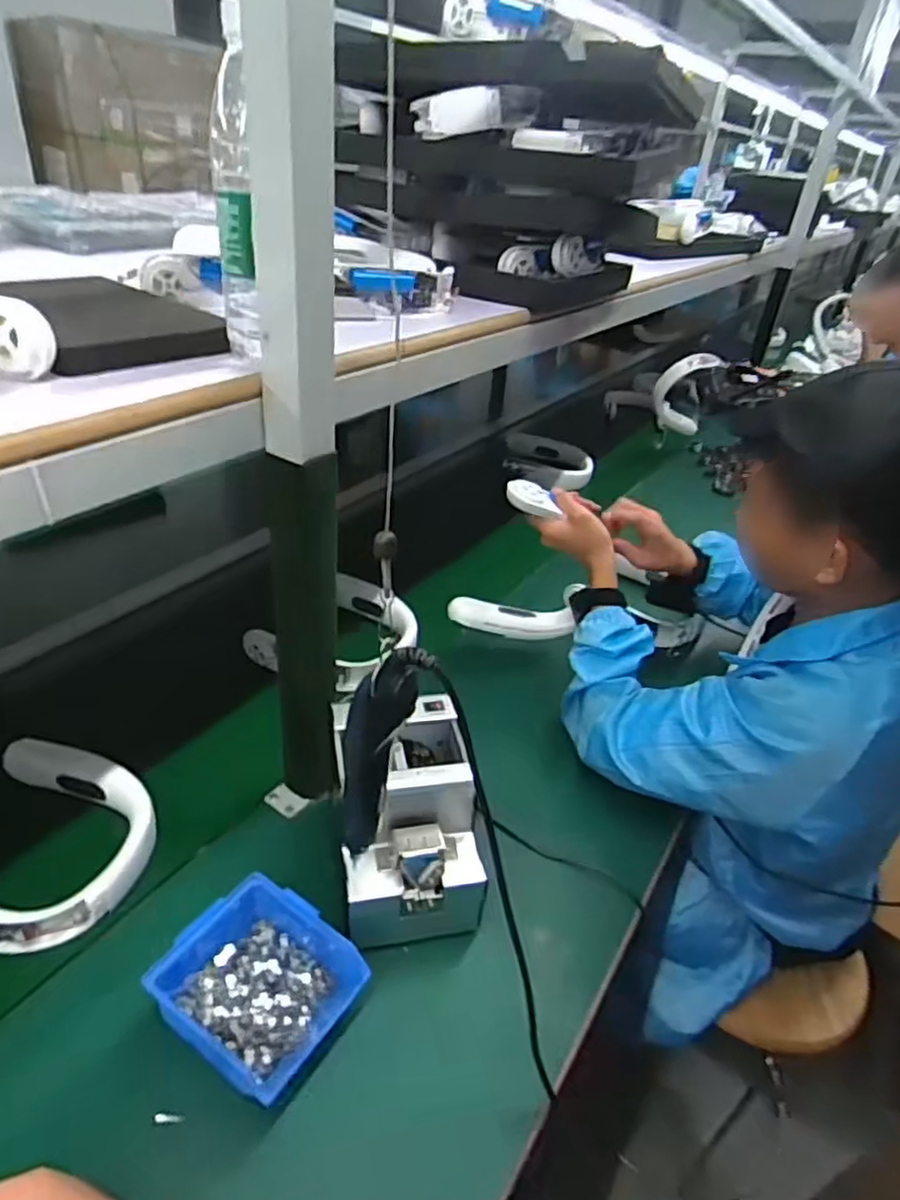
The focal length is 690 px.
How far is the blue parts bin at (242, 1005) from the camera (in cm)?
57.5
